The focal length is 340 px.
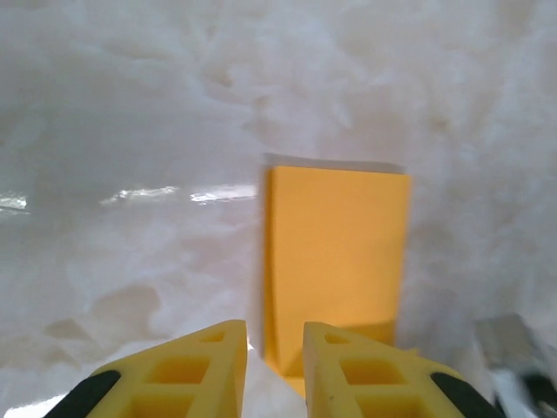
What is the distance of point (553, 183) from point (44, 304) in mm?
391

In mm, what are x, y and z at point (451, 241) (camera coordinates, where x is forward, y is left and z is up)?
(239, -125, -21)

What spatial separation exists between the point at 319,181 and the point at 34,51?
12.6 cm

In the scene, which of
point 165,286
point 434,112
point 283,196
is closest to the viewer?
point 165,286

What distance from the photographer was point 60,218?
4.75 inches

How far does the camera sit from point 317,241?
0.179 meters

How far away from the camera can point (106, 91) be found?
0.404ft

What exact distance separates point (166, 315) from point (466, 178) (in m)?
0.217

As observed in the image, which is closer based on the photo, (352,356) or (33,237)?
(352,356)

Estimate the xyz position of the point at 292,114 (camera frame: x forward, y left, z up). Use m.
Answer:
(0.163, -0.010, 0.046)

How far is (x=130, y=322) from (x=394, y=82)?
0.601 ft

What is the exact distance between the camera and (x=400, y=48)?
19.4cm

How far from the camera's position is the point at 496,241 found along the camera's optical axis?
27.1cm

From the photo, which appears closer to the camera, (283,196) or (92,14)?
(92,14)

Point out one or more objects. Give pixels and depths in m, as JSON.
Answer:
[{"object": "folded orange paper", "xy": [335, 261], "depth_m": 0.187}]

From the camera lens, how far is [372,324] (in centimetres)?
20.7

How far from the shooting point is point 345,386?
6.0cm

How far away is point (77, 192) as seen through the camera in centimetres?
12.2
